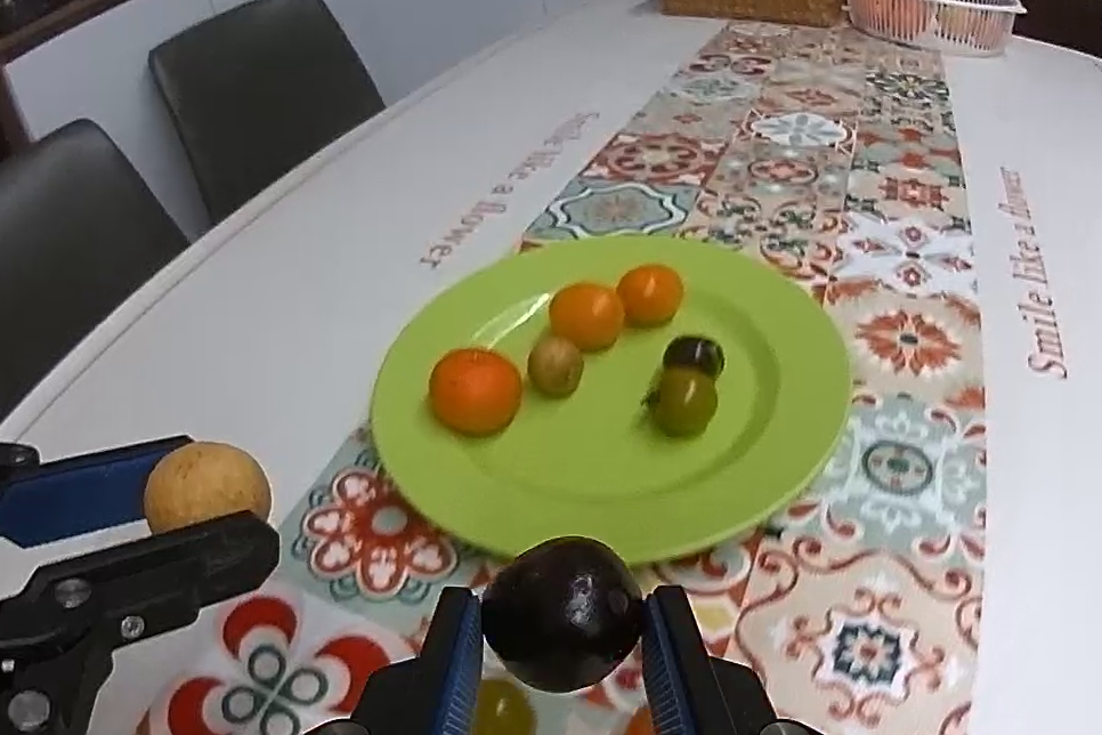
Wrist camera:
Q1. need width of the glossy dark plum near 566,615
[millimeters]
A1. roughly 28 mm

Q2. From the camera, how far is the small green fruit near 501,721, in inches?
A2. 8.0 in, roughly.

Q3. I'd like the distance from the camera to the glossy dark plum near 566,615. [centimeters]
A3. It's about 11.4 cm away.

